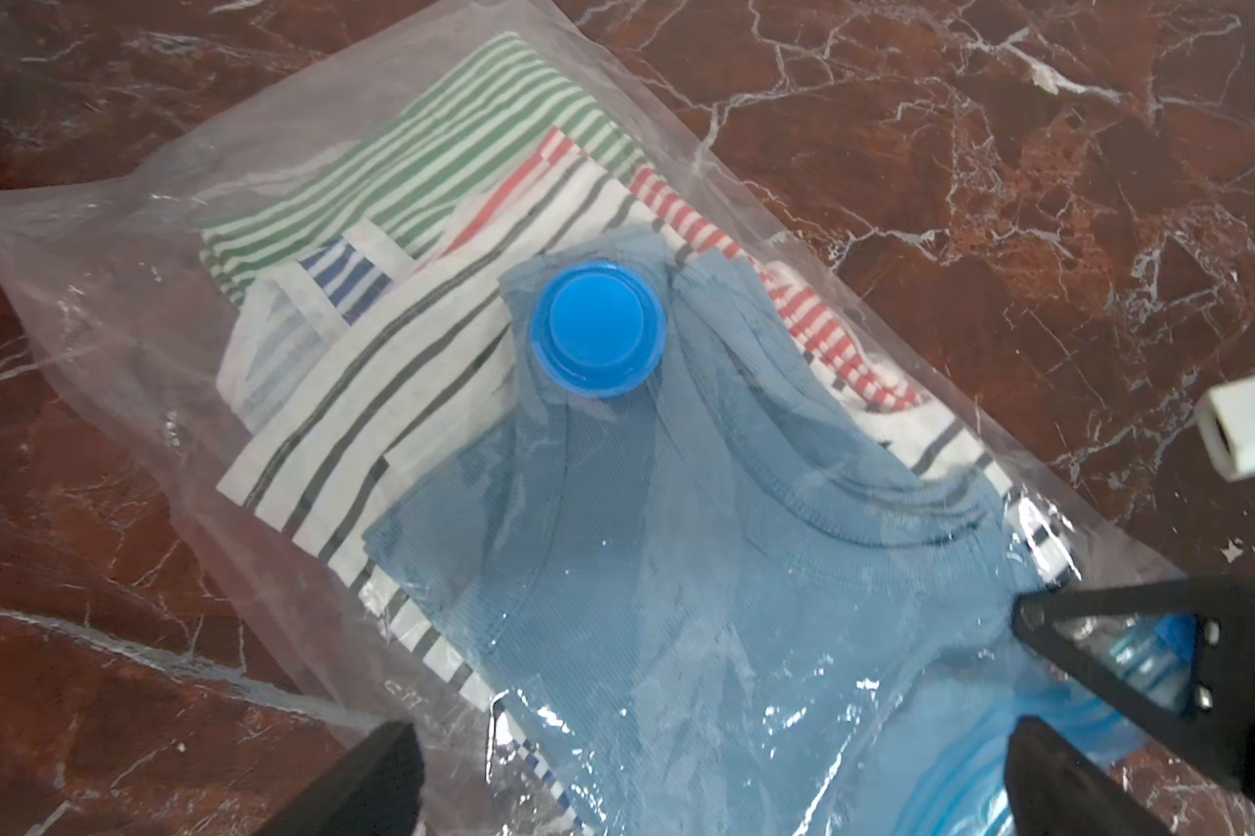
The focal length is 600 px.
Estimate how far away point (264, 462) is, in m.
0.253
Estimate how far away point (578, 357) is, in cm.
24.1
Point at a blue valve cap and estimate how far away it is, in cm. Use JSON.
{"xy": [598, 327], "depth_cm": 24.2}
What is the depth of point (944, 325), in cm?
32.7
